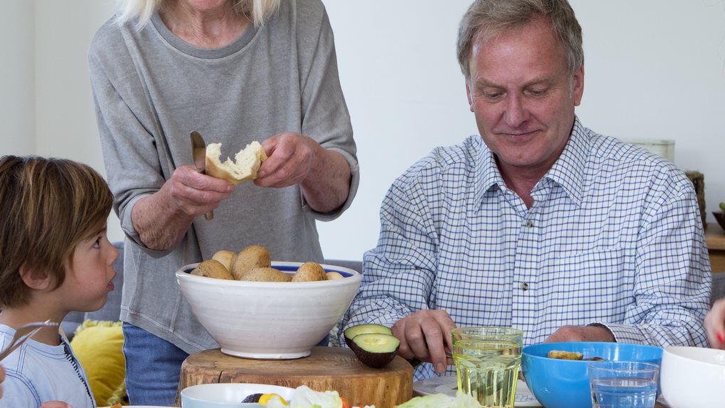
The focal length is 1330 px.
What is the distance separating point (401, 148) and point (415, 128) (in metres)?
0.10

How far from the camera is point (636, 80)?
540 cm

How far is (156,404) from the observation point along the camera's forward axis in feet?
8.73

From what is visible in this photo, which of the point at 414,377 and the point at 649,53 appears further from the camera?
the point at 649,53

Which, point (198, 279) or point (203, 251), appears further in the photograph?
point (203, 251)

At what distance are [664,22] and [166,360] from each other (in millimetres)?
3362

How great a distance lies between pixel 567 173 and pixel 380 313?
0.46m

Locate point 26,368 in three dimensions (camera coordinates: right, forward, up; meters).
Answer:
(-0.53, 2.08, -0.26)

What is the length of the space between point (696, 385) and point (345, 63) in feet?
14.1

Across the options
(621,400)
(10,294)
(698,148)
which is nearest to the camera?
(621,400)

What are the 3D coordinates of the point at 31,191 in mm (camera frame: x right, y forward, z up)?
(-558, 2222, 22)

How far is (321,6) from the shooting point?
8.69ft

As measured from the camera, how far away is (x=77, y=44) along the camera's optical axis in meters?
5.87

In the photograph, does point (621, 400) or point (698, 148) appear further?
point (698, 148)

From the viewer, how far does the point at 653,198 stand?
8.51 feet

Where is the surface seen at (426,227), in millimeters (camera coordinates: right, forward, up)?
(129, 2714, -48)

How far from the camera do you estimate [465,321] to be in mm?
2629

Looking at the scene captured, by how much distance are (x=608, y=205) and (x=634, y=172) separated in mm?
87

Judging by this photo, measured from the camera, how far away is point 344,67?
568 cm

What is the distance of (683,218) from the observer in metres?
2.55

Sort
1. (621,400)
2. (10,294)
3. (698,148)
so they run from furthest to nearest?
(698,148) > (10,294) > (621,400)

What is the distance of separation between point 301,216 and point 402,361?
2.36ft

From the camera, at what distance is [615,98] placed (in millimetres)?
5430
